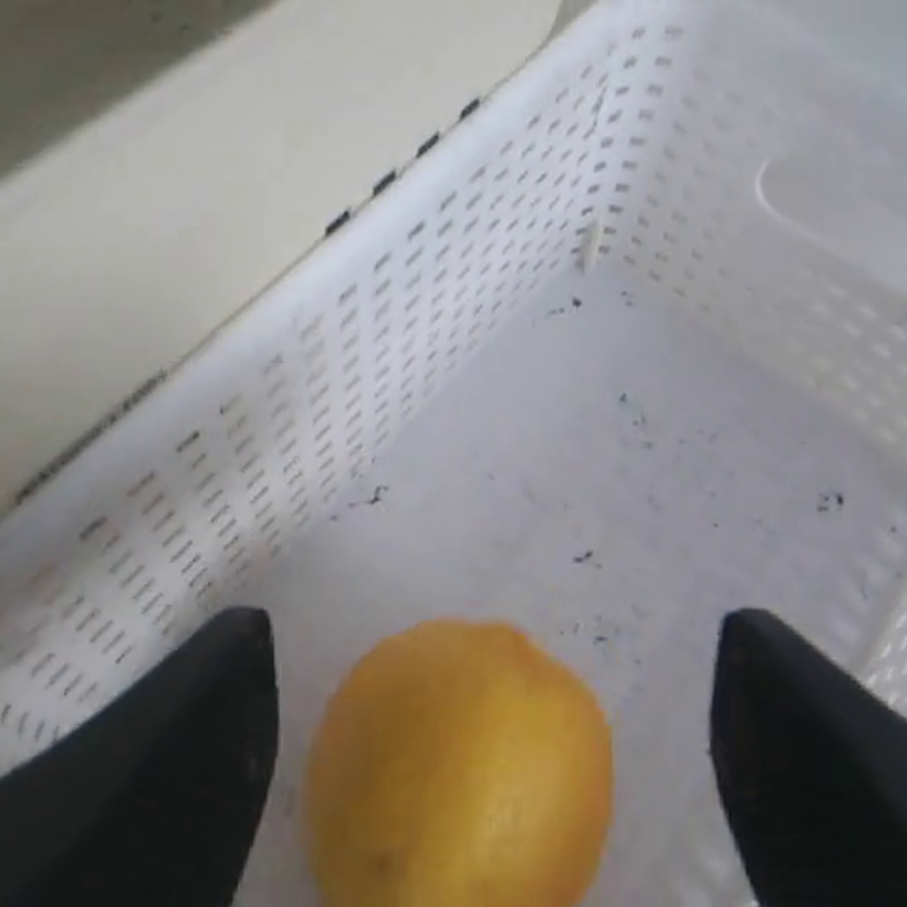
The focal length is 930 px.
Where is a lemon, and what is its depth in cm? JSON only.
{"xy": [460, 775], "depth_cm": 16.1}
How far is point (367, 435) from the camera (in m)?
0.224
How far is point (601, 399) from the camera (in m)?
0.256
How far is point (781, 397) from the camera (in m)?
0.264
